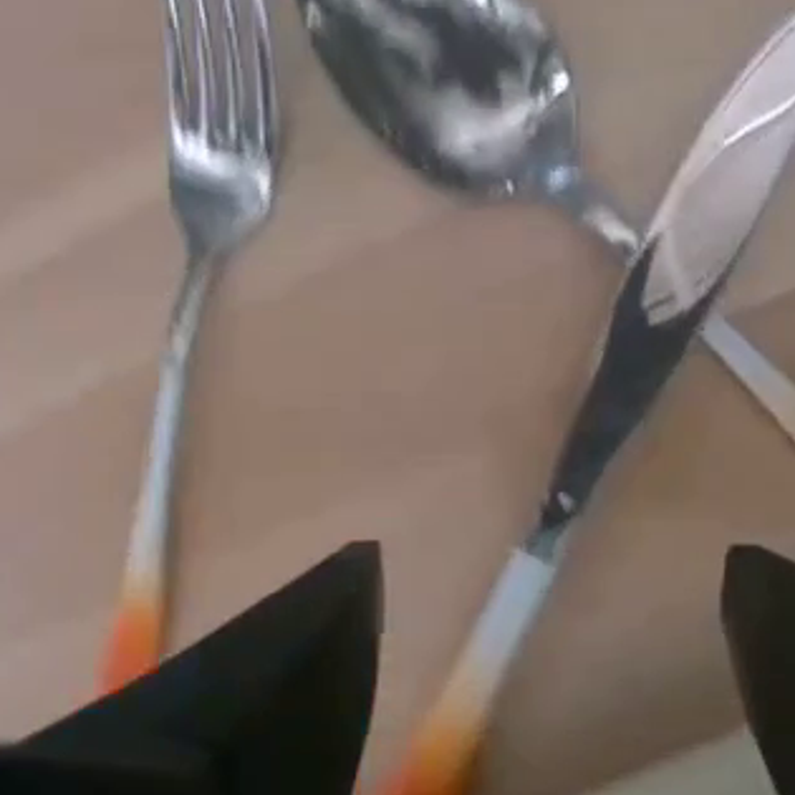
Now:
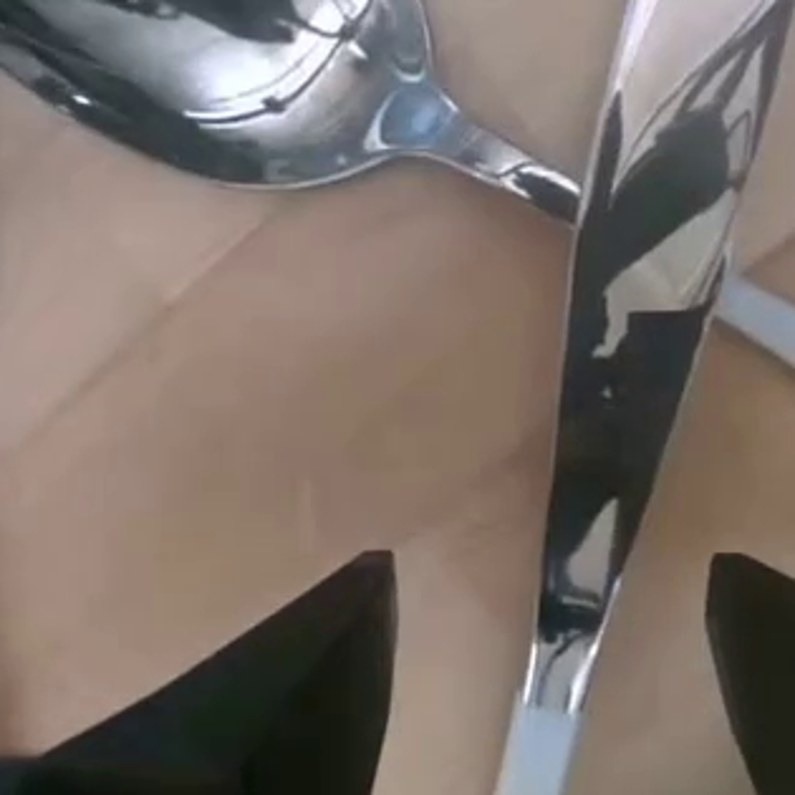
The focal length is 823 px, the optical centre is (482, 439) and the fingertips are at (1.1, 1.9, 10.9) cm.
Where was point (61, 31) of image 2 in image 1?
[380, 78]
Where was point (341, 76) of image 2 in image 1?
[519, 143]
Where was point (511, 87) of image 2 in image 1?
[618, 168]
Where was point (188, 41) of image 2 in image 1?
[445, 101]
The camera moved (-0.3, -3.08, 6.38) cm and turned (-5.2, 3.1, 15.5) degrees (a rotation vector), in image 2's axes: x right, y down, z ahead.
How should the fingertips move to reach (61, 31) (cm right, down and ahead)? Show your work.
Same point in image 1: (380, 78)
Lens distortion: small
With the camera's turn undone = (380, 78) rotated by (5.2, -3.1, -15.5) degrees = (221, 31)
Parallax in x = 221 - 61 = 160 px
Pixels from centre = 221 - 482 = -261 px
Depth = (focal length · move right - pixels from centre · move ahead) / parallax = (823 · (-0.3) - (-261) · 6.38) / 160 = (-246.9 - (-1665.18)) / 160 = 1418.28 / 160 = 8.9 cm
Right of the camera = (x - centre x) · depth / focal length = (61 - 482) · 8.9 / 823 = -4.6 cm
Down from the camera = (y - centre y) · depth / focal length = (31 - 439) · 8.9 / 823 = -4.4 cm
Offset = (right, down, depth) - fingertips = (-4.6, -4.4, 8.9) - (1.1, 1.9, 10.9) = (-5.7, -6.3, -2.0) cm
Is that point where the fingertips would close? no
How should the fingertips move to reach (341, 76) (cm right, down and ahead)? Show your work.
Same point in image 1: (519, 143)
Lens distortion: small
With the camera's turn undone = (519, 143) rotated by (5.2, -3.1, -15.5) degrees = (382, 63)
Parallax in x = 382 - 341 = 41 px
Pixels from centre = 382 - 482 = -100 px
Depth = (focal length · move right - pixels from centre · move ahead) / parallax = (823 · (-0.3) - (-100) · 6.38) / 41 = (-246.9 - (-638)) / 41 = 391.1 / 41 = 9.5 cm
Right of the camera = (x - centre x) · depth / focal length = (341 - 482) · 9.5 / 823 = -1.6 cm
Down from the camera = (y - centre y) · depth / focal length = (76 - 439) · 9.5 / 823 = -4.2 cm
Offset = (right, down, depth) - fingertips = (-1.6, -4.2, 9.5) - (1.1, 1.9, 10.9) = (-2.7, -6.1, -1.4) cm
Is that point where the fingertips would close? no
